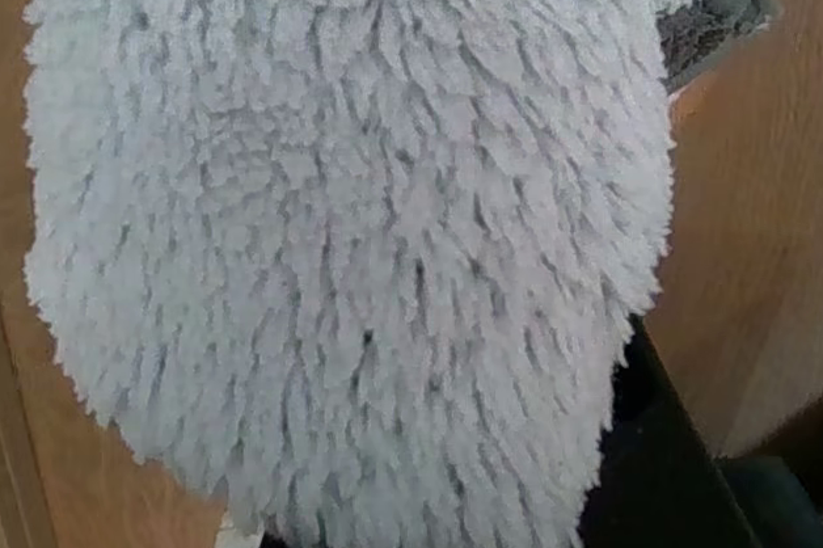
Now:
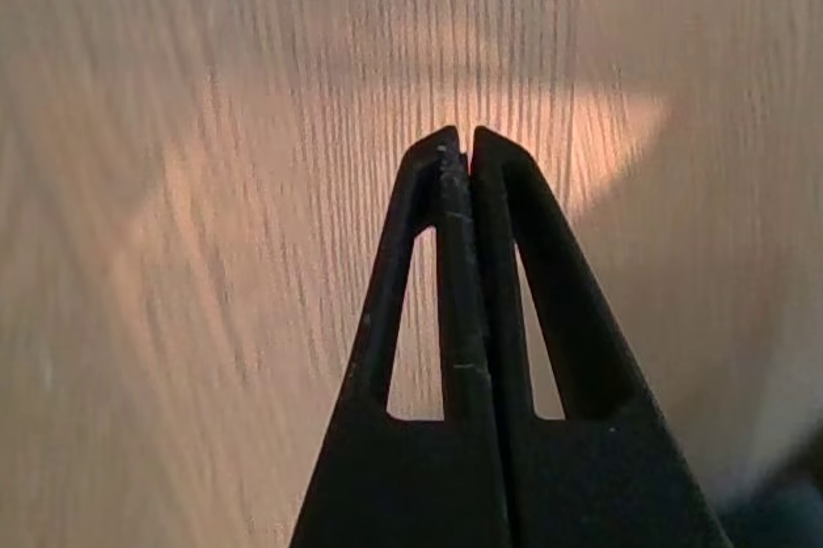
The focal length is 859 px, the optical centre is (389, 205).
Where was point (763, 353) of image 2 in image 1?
[758, 333]
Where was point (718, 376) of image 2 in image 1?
[714, 348]
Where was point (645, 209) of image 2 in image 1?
[678, 172]
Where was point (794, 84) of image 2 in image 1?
out of view
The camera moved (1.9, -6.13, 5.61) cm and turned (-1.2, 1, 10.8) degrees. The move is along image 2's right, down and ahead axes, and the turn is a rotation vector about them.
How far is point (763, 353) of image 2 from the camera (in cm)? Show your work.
In image 1: (758, 333)
Lens distortion: small
With the camera's turn undone = (758, 333) rotated by (1.2, -1, -10.8) degrees = (755, 245)
Shift in y = 245 - 353 = -108 px
Pixels from centre = 245 - 205 = 40 px
Depth = (focal length * move down - pixels from centre * move ahead) / shift = (859 * (-6.13) - 40 * 5.61) / (-108) = (-5265.67 - 224.4) / (-108) = -5490.07 / (-108) = 50.8 cm
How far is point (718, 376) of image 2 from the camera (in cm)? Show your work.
In image 1: (714, 348)
Lens distortion: small
With the camera's turn undone = (714, 348) rotated by (1.2, -1, -10.8) degrees = (715, 267)
Shift in y = 267 - 376 = -109 px
Pixels from centre = 267 - 205 = 62 px
Depth = (focal length * move down - pixels from centre * move ahead) / shift = (859 * (-6.13) - 62 * 5.61) / (-109) = (-5265.67 - 347.82) / (-109) = -5613.49 / (-109) = 51.5 cm
